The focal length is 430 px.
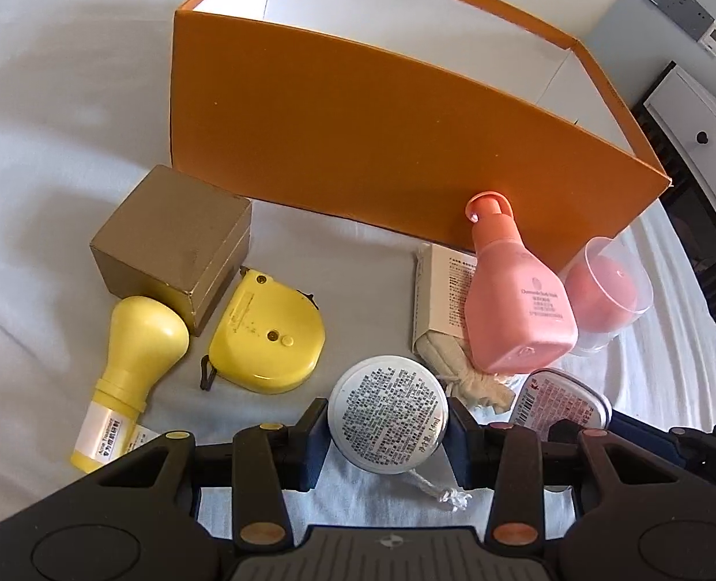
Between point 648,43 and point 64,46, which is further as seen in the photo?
point 648,43

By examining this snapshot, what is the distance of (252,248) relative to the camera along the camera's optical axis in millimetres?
235

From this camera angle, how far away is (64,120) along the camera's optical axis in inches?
9.62

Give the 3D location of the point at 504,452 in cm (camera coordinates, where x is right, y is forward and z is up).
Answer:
(3.2, 8.6, -3.6)

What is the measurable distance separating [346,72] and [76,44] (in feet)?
1.047

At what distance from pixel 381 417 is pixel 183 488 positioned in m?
0.067

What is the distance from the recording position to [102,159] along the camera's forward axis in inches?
9.29

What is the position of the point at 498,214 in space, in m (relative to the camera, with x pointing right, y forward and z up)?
(0.077, 0.226, 0.042)

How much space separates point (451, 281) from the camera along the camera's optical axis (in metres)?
0.227

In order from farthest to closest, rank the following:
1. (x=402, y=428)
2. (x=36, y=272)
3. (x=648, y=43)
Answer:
(x=648, y=43) → (x=36, y=272) → (x=402, y=428)

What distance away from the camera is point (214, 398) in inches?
7.33

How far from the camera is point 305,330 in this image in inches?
7.89

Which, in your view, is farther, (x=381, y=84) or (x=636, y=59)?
(x=636, y=59)

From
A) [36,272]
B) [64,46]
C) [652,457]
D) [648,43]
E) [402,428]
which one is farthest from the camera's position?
[648,43]

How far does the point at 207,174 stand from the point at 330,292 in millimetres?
103

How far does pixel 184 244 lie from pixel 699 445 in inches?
9.47

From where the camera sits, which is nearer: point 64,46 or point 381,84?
point 381,84

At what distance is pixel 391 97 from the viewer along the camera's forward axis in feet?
0.630

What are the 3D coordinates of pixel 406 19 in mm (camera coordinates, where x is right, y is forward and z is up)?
(40, 335, 248)

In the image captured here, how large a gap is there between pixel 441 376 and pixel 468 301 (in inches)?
1.58

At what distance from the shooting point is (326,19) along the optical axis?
34.0 cm

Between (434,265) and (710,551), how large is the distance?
0.200 metres

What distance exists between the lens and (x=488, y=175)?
22.6 centimetres
